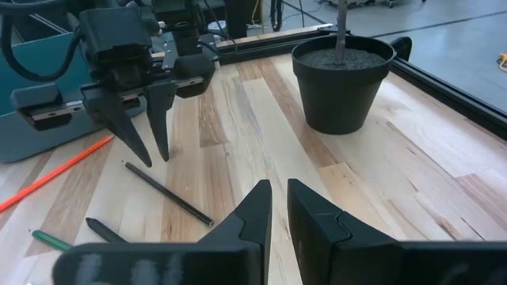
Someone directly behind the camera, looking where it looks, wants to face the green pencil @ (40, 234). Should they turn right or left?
left
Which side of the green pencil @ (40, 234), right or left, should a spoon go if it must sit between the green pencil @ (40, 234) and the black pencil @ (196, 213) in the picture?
right
